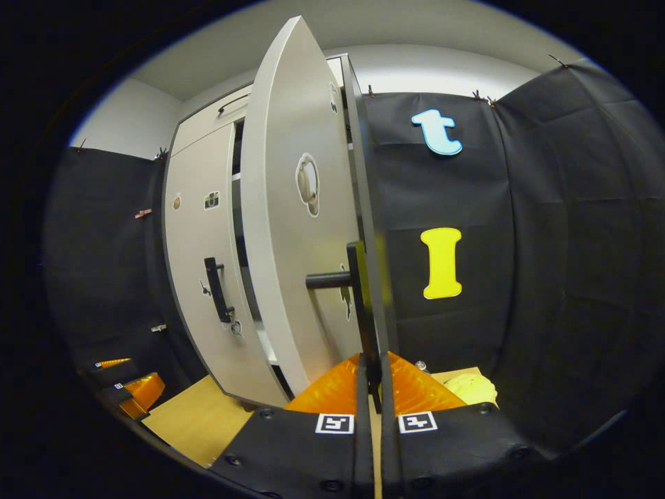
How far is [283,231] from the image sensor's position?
0.363 feet

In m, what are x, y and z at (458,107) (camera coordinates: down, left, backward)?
(-0.689, -0.486, -0.634)

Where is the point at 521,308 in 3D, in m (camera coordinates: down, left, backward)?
(0.261, -0.720, -0.599)

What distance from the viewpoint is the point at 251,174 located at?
9.7cm

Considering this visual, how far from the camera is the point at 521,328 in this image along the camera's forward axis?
1.912 ft

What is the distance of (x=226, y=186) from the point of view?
389mm

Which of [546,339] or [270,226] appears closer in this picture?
[270,226]

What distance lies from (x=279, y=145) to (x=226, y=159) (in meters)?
0.371

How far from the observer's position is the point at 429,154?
667 mm

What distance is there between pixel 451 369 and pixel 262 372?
0.748 meters

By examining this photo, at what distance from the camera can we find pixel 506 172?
61.2cm

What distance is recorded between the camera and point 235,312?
41.3 centimetres

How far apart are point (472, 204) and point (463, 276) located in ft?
0.957

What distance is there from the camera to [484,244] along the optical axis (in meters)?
0.648

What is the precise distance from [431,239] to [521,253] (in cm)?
38.5

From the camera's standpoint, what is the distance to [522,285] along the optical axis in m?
0.599

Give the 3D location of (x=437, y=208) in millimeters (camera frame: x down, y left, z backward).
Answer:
(-158, -346, -670)

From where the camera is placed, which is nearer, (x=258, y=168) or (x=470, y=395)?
(x=258, y=168)

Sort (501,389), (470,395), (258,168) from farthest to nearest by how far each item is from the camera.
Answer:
1. (501,389)
2. (470,395)
3. (258,168)

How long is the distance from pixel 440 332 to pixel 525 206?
0.634 m

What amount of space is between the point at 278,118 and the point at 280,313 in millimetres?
122

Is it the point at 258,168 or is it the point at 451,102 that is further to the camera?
the point at 451,102

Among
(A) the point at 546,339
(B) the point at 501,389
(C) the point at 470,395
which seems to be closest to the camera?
(C) the point at 470,395
